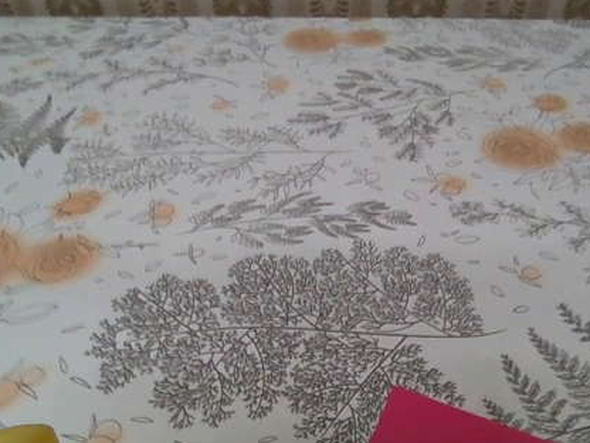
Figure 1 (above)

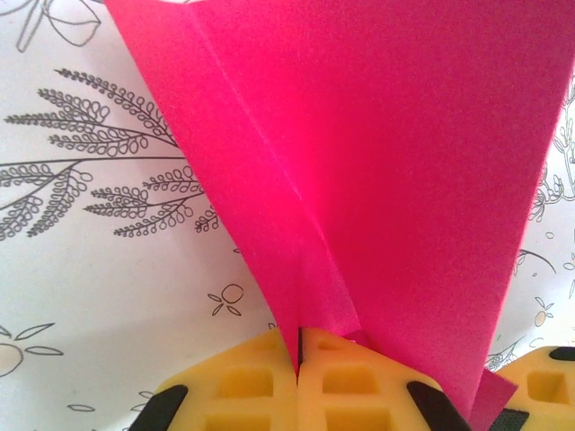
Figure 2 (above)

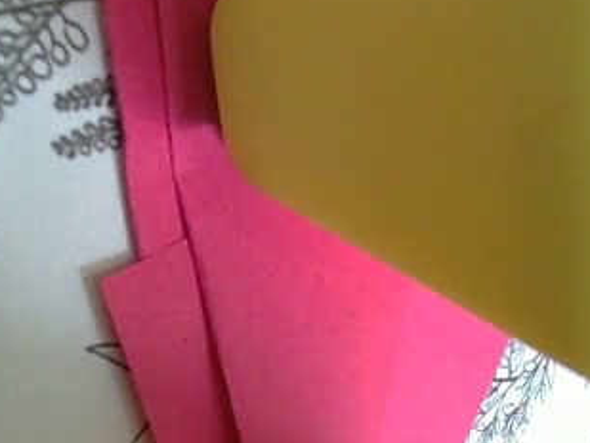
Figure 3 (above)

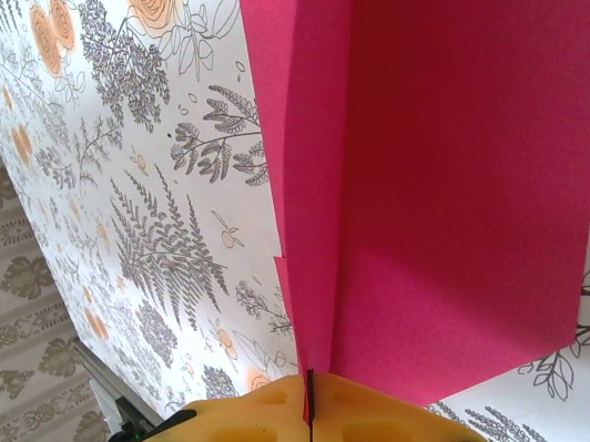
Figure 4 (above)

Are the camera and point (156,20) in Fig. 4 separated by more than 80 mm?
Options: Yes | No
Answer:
Yes
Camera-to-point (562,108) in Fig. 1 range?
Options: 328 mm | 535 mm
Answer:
328 mm
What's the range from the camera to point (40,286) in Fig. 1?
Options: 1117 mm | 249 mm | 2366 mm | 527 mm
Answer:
249 mm
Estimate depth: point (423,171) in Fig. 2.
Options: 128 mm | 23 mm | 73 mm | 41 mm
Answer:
73 mm
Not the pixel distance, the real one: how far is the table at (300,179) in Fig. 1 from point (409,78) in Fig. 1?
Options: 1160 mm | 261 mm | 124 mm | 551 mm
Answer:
124 mm
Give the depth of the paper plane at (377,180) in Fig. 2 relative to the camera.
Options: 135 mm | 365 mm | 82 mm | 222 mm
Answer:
82 mm
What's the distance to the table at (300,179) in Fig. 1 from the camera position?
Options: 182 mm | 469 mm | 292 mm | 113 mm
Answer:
292 mm
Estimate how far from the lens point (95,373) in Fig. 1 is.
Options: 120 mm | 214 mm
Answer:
214 mm
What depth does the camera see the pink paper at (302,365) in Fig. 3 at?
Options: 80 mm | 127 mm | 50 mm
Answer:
80 mm
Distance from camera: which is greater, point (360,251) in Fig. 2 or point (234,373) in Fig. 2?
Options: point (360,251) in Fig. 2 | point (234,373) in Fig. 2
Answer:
point (360,251) in Fig. 2
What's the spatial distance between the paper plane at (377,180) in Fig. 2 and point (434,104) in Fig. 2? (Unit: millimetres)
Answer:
21 mm
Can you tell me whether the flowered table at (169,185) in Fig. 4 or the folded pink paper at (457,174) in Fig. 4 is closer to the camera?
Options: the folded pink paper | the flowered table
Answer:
the folded pink paper
